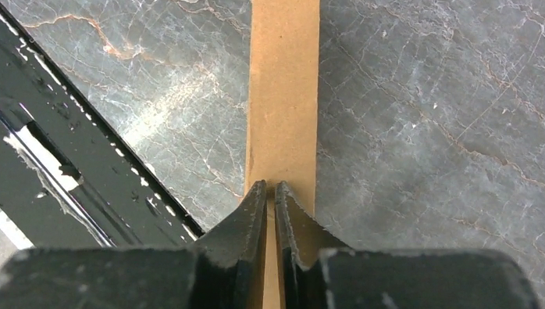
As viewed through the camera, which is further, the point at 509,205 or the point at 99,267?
the point at 509,205

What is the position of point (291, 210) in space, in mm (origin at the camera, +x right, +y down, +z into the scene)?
(6, 17, 107)

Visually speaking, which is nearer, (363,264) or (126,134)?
(363,264)

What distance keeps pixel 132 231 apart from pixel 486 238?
30.3cm

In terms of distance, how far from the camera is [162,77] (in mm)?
286

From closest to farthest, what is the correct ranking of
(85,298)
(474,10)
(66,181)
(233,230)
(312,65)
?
(85,298), (233,230), (312,65), (474,10), (66,181)

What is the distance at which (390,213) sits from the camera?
28.5 cm

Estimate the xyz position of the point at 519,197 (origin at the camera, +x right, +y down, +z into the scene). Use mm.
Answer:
(208, 36, 280)

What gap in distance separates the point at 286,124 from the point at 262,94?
17mm

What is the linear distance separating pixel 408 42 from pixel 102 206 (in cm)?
29.6

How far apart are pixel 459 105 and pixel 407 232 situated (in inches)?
4.50

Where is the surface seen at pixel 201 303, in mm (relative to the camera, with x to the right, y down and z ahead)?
(-7, 14, 32)

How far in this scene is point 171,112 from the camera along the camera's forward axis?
288 millimetres

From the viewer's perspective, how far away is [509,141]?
0.912ft

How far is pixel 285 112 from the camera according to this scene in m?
0.151

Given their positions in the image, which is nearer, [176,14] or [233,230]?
[233,230]

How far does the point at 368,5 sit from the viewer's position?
276 mm

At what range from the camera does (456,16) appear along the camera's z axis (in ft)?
0.898

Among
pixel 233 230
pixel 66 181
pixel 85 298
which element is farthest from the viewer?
pixel 66 181

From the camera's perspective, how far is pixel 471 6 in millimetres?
273

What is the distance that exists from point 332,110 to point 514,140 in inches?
6.05

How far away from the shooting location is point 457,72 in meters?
0.276

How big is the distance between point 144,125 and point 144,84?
3.5 centimetres
